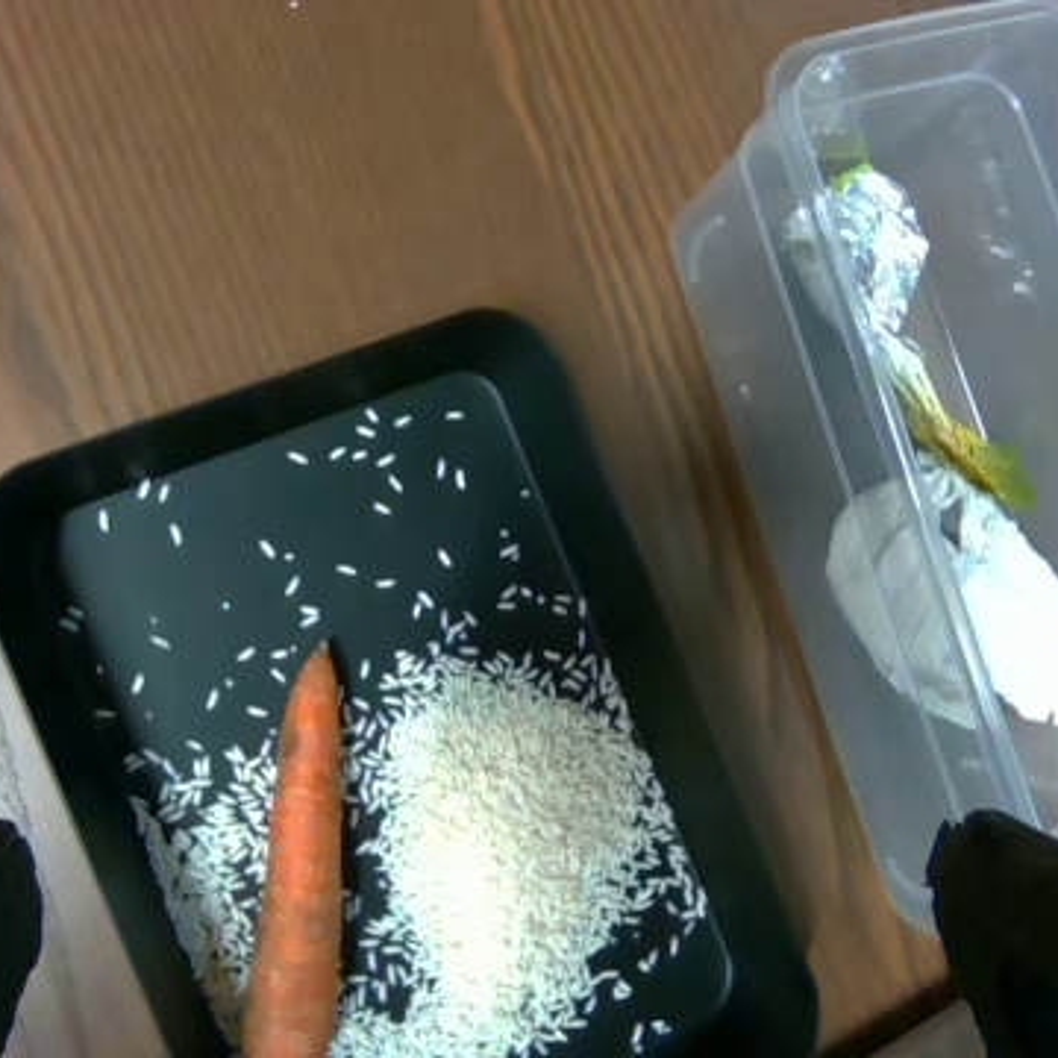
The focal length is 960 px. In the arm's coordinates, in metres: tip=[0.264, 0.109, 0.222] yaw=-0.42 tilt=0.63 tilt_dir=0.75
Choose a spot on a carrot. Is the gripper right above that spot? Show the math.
Carrot: pixel (301, 927)
Going straight down, the gripper lands at: (284, 714)
Gap right in the picture ≈ 0.006 m
Gap up in the picture ≈ -0.063 m
Picture right, in the arm's axes = (cos(yaw), sin(yaw)) = (cos(-0.42), sin(-0.42)) = (0.913, -0.408)
Picture up, in the arm's axes = (-sin(yaw), cos(yaw)) = (0.408, 0.913)
Move = gap right · picture right + gap up · picture up = 0.006 · (0.913, -0.408) + (-0.063) · (0.408, 0.913) = (-0.020, -0.060) m
Target = tip + move = (0.264, 0.109) + (-0.020, -0.060) = (0.244, 0.049) m
Distance to move = √((-0.020)² + (-0.060)²) = 0.063 m
Lined up (within 0.02 m)? 0.063 ≥ 0.02, so no
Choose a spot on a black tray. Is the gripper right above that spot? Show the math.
Black tray: pixel (468, 368)
Going straight down, the gripper lands at: (284, 714)
Gap right in the picture ≈ 0.060 m
Gap up in the picture ≈ 0.119 m
Picture right, in the arm's axes = (cos(yaw), sin(yaw)) = (cos(-0.42), sin(-0.42)) = (0.913, -0.408)
Picture up, in the arm's axes = (-sin(yaw), cos(yaw)) = (0.408, 0.913)
Move = gap right · picture right + gap up · picture up = 0.060 · (0.913, -0.408) + 0.119 · (0.408, 0.913) = (0.103, 0.084) m
Target = tip + move = (0.264, 0.109) + (0.103, 0.084) = (0.367, 0.193) m
Distance to move = √(0.103² + 0.084²) = 0.133 m
Lined up (within 0.02 m)? 0.133 ≥ 0.02, so no
